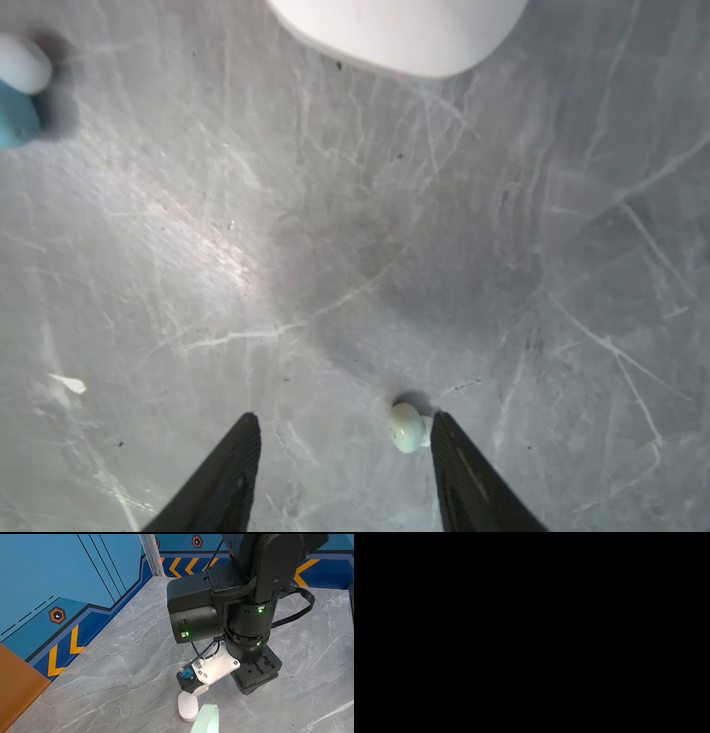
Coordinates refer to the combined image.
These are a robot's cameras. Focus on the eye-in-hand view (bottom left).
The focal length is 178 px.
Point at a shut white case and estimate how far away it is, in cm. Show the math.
Location: (187, 706)
Opposite edges: (178, 707), (198, 705)
Apparent size = sqrt((198 - 178)**2 + (707 - 705)**2) = 20 px
True size ~ 4.2 cm
Distance = focal length * true size / apparent size = 178 * 4.2 / 20 = 37.4 cm
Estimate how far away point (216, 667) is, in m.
0.277
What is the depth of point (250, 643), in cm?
23.3
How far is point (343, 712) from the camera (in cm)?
32.4
